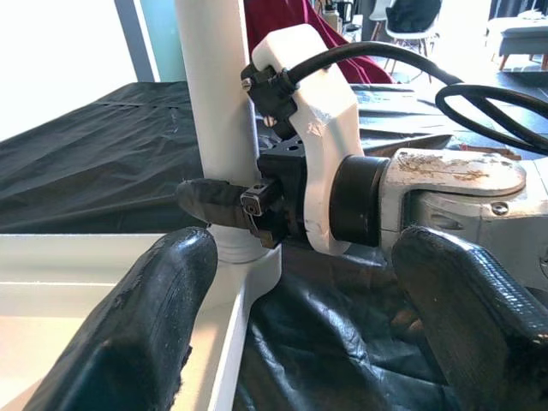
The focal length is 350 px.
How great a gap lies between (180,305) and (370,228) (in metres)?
0.114

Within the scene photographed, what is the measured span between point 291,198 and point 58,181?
345 millimetres

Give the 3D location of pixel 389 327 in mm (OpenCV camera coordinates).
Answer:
(65, 71, 205)

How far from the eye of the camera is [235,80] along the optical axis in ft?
0.613

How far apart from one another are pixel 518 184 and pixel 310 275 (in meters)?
0.141

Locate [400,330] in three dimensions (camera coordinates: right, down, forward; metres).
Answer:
(0.071, 0.072, 0.204)

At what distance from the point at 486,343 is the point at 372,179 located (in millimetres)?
107

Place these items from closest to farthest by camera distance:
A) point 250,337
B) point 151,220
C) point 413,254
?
point 413,254 → point 250,337 → point 151,220

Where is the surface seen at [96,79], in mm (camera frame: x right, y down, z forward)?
(-388, -272, 731)

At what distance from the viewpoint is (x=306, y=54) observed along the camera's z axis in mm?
169

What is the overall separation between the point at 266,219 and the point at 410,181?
0.077 m

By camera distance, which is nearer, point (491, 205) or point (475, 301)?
point (475, 301)

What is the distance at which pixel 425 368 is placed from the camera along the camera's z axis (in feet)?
0.609

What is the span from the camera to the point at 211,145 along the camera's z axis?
206mm

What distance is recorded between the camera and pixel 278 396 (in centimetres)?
17.8

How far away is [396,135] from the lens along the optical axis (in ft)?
1.529

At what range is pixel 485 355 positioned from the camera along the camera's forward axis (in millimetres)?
65

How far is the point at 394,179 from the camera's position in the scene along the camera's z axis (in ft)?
0.516

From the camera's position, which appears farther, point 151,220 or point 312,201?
point 151,220

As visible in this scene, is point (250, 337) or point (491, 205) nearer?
point (491, 205)

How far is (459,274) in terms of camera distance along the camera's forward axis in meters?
0.073

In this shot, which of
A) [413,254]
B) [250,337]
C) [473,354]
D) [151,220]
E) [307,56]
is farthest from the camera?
[151,220]

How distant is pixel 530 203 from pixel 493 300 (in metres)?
0.096
